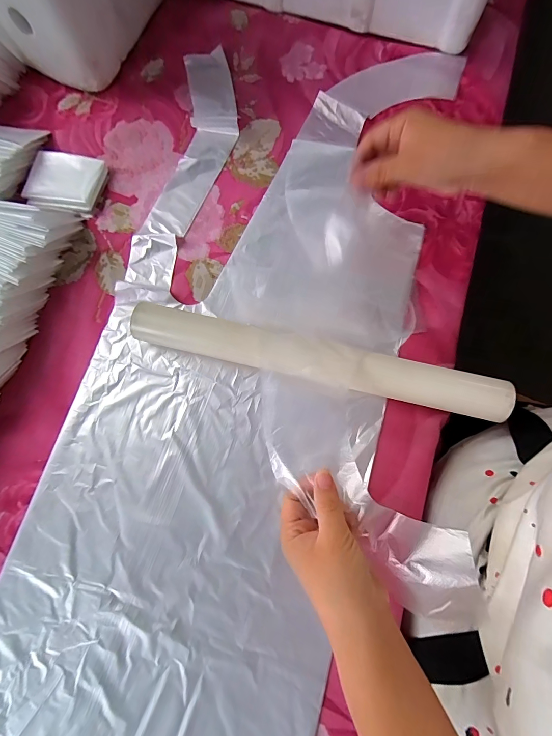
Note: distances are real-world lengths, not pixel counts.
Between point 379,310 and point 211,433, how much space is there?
215mm

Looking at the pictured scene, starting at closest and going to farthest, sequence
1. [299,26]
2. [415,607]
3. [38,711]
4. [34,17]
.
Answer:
[415,607] < [38,711] < [34,17] < [299,26]

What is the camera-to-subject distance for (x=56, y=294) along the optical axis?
1.202 ft

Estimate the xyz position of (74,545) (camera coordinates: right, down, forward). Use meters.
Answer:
(-0.189, 0.166, 0.311)

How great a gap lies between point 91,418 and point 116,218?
0.753ft

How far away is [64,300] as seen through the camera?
36.5 centimetres

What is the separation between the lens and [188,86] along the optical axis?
0.416m

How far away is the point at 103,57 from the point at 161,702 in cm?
66.9

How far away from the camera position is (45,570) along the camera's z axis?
304 millimetres

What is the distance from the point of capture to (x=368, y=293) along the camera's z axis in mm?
352

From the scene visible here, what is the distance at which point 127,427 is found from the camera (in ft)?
1.097

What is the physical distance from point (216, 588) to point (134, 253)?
1.147 ft

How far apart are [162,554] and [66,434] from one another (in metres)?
0.150

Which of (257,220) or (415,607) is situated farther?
(257,220)

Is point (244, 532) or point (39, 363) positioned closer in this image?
point (244, 532)

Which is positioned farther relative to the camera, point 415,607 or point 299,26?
point 299,26

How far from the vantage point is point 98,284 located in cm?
36.8

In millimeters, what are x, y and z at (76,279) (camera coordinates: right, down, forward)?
(-221, -98, 370)

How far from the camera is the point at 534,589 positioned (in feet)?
0.610

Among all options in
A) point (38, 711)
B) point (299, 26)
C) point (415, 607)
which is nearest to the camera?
point (415, 607)

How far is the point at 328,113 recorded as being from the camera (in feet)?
1.322

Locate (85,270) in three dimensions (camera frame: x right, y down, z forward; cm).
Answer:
(-21.3, -11.0, 37.3)

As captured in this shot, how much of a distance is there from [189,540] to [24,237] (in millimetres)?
341
